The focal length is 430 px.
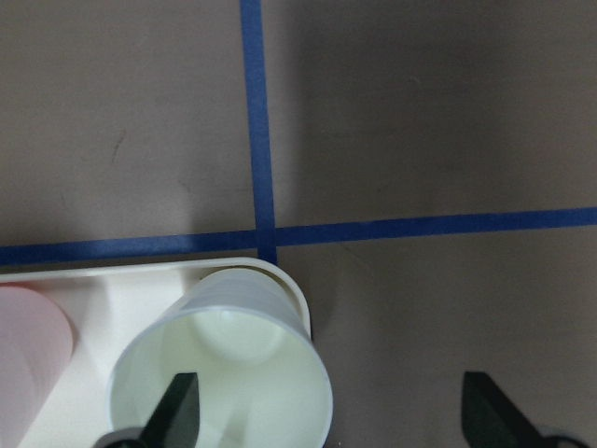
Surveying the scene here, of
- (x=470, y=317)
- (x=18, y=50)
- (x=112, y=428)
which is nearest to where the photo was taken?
(x=112, y=428)

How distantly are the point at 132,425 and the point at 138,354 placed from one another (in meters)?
0.03

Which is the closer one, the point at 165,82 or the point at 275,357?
the point at 165,82

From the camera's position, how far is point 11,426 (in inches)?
6.21

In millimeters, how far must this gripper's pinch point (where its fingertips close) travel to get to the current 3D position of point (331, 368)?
85

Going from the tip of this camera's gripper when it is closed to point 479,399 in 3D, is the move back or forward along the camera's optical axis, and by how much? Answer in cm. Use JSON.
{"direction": "back", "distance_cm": 2.9}

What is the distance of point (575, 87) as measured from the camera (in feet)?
0.73

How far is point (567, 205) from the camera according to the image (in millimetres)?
234

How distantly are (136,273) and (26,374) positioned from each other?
66 millimetres

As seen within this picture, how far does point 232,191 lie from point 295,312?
0.07m

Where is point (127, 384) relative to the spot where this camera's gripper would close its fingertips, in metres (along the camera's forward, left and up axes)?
(0.001, 0.077, -0.002)

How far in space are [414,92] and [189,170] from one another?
0.392ft

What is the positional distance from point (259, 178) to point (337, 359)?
10.9 centimetres

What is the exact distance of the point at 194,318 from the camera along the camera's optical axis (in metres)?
0.23

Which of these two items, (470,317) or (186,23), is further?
(470,317)

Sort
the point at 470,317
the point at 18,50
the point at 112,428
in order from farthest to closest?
the point at 470,317, the point at 18,50, the point at 112,428

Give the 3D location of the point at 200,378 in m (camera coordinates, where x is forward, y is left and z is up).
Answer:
(0.226, 0.053, -0.080)

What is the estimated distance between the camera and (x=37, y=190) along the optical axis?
0.21 metres

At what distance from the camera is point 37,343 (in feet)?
0.62

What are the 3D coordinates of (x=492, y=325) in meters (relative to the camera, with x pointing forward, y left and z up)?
(0.244, -0.108, -0.056)

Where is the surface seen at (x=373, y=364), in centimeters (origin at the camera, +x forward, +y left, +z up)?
(24.3, -4.1, -7.8)

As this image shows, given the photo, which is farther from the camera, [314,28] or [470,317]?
[470,317]

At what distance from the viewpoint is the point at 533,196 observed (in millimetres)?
231

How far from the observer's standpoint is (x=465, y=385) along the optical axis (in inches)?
5.64

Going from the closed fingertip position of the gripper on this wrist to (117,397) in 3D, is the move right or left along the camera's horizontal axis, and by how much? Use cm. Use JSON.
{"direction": "left", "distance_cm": 7.8}

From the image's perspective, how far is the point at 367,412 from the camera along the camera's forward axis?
249 mm

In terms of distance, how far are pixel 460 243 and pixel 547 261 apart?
2.02 inches
